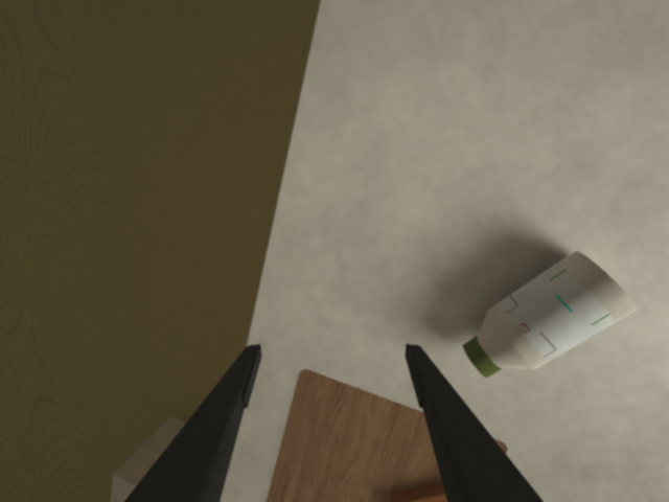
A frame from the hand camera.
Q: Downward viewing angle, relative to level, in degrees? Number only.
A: 71
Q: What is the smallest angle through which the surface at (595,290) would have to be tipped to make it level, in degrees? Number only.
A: 23
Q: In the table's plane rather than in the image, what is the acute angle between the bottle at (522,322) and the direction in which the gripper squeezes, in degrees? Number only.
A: 43
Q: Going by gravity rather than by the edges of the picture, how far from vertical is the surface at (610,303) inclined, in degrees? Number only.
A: 85
